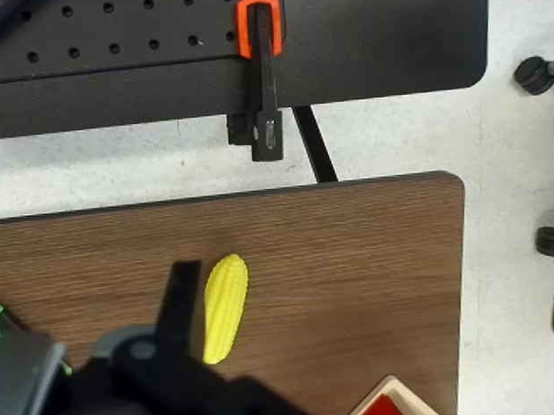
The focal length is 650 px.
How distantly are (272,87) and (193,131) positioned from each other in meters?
0.761

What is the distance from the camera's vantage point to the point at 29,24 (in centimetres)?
41.2

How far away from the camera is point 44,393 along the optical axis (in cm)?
10.0

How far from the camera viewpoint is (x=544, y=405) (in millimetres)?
1460

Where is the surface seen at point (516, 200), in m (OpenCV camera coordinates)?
(0.474, -0.014, 1.291)

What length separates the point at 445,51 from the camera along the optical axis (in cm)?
47.7

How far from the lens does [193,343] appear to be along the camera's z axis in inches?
5.03

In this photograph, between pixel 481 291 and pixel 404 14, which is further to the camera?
pixel 481 291

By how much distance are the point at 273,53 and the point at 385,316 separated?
25.5 centimetres

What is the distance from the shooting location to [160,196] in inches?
47.26

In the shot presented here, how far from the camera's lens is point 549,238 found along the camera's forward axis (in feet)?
4.179

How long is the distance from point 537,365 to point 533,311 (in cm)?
13.5

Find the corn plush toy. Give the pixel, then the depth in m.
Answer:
(224,310), 0.533 m

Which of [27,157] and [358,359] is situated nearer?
[358,359]

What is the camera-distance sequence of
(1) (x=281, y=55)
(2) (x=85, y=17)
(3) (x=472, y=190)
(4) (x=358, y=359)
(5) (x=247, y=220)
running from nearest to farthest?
(2) (x=85, y=17) < (1) (x=281, y=55) < (5) (x=247, y=220) < (4) (x=358, y=359) < (3) (x=472, y=190)

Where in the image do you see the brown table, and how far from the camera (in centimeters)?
(361,261), 55.2 centimeters

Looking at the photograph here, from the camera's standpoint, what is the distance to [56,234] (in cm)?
49.6

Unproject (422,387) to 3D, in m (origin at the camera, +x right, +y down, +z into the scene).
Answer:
(0.132, 0.164, 0.591)

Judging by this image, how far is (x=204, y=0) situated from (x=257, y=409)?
37.8cm

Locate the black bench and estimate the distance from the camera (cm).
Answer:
(389,5), 46.0 cm
